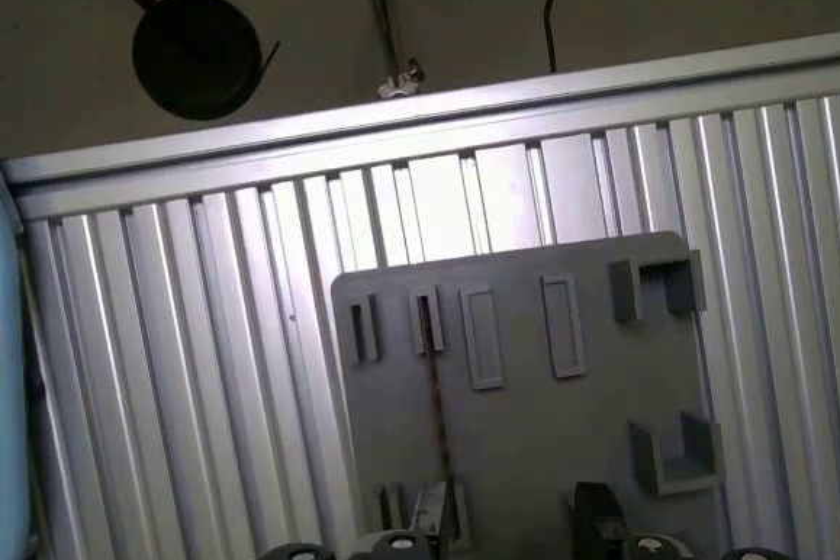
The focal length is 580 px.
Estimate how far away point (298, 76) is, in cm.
110.9
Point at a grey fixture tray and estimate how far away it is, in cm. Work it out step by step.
Location: (566, 344)
Edge pixels: (356, 456), (703, 410)
Apparent span = sqrt((703 - 356)^2 + (456 - 410)^2) = 350 px
Actual span: about 20.5 cm
Distance from the camera = focal length * actual span / apparent span = 580 * 20.5 / 350 = 34.0 cm
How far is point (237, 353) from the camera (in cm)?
33.0
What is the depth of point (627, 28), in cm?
113.5
